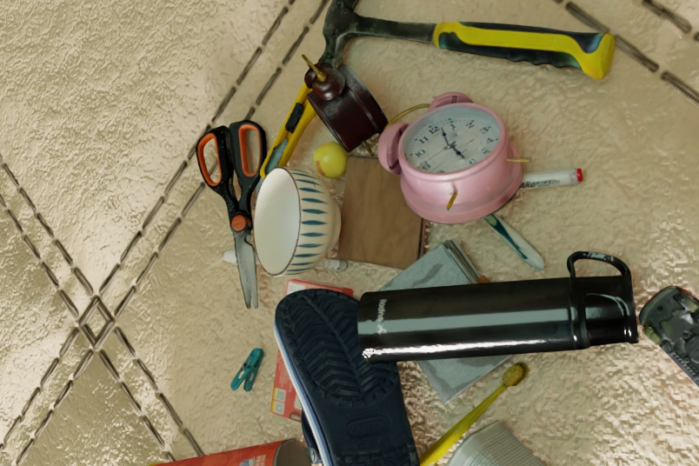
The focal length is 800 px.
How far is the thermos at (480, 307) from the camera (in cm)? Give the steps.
Edge pixels: (357, 328), (633, 294)
Actual size across the line of sight: about 25.3 cm
Apparent size = sqrt((633 - 357)^2 + (328 - 294)^2) = 278 px
Distance = focal length * actual size / apparent size = 800 * 25.3 / 278 = 72.8 cm
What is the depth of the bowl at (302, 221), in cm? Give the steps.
Edge pixels: (288, 167), (288, 276)
Actual size across the line of sight: about 11.7 cm
Apparent size = 276 - 167 = 109 px
Distance = focal length * actual size / apparent size = 800 * 11.7 / 109 = 85.9 cm
